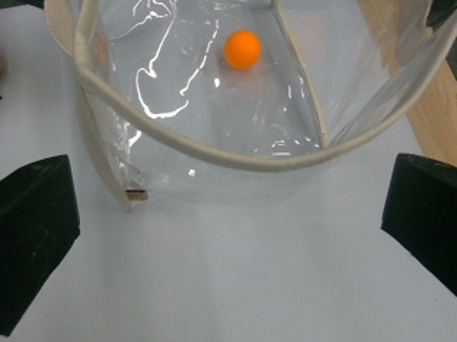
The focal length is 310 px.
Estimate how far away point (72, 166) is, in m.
0.325
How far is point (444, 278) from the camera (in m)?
0.074
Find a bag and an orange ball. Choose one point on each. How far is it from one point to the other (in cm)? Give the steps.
Bag: at (203, 130), depth ≈ 34.4 cm
Orange ball: at (243, 44), depth ≈ 33.2 cm
Offset in the image plane ≈ 10.0 cm
Depth offset = 34.4 − 33.2 = 1.2 cm
Distance = √(offset in the image plane² + depth offset²) = √(10.0² + 1.2²) = 10.1 cm
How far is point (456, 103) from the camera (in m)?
0.384
